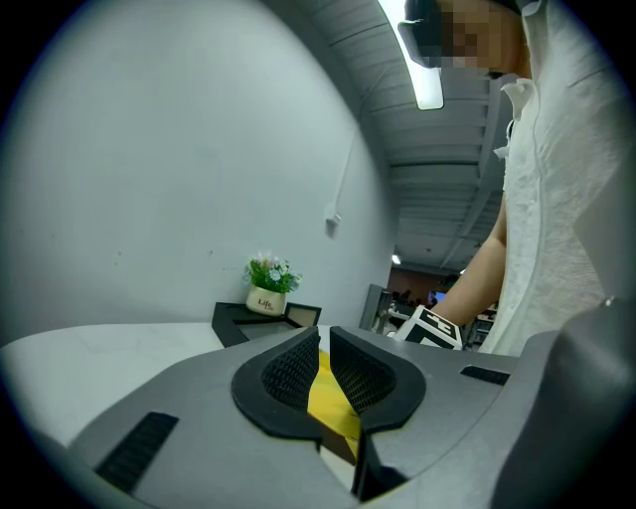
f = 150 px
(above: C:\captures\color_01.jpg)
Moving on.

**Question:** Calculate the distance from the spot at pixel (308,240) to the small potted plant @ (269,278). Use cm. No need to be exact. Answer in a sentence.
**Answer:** Going straight from the spot at pixel (308,240) to the small potted plant @ (269,278) covers 34 cm.

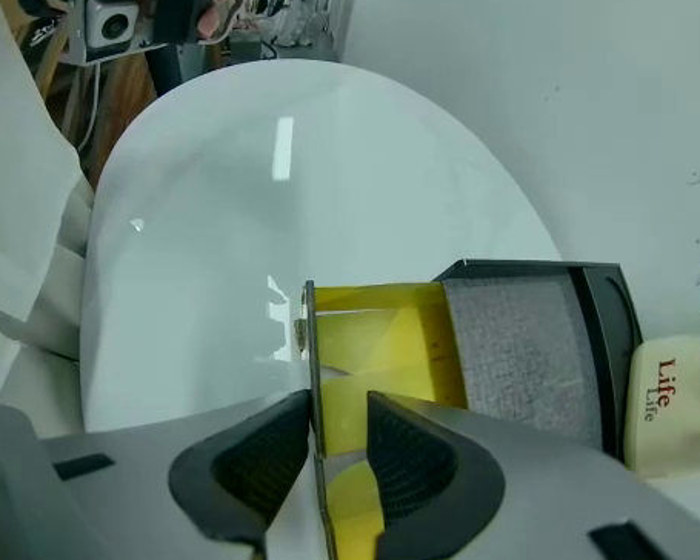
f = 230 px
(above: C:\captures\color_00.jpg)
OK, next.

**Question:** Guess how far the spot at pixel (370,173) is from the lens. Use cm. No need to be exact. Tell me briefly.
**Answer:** The depth of the spot at pixel (370,173) is 25 cm.

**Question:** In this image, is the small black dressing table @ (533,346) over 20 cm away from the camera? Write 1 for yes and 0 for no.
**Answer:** 0

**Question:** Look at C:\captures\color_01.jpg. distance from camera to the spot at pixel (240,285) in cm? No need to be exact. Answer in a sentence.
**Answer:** The spot at pixel (240,285) lies at roughly 48 cm from the camera.

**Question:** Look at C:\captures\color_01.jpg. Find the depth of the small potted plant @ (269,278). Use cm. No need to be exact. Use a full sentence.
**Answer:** The distance from the camera to the small potted plant @ (269,278) comes out to 43 cm.

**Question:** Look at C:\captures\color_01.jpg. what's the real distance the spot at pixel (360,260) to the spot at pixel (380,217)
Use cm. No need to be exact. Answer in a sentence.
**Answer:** As the crow flies, the spot at pixel (360,260) to the spot at pixel (380,217) is 63 cm.

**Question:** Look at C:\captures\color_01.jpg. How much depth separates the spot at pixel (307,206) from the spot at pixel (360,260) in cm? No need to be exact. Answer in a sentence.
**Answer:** The spot at pixel (360,260) sits deeper in the scene than the spot at pixel (307,206), by 59 cm.

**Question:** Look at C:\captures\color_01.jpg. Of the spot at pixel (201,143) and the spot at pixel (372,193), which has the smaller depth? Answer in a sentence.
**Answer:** Of the two, the spot at pixel (201,143) and the spot at pixel (372,193), the one nearest the camera is the spot at pixel (201,143).

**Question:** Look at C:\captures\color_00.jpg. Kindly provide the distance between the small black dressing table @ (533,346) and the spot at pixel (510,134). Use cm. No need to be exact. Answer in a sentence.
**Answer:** From the small black dressing table @ (533,346) to the spot at pixel (510,134) it is 43 cm.

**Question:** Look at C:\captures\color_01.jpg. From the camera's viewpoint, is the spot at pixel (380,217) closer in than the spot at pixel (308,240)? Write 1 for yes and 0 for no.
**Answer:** 0

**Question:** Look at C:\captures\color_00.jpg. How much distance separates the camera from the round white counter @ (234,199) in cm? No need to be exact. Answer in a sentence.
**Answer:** Looking through the camera, the round white counter @ (234,199) is about 20 cm away.

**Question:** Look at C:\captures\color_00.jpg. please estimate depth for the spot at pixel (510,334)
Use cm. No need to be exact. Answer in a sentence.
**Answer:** The spot at pixel (510,334) lies at roughly 13 cm from the camera.

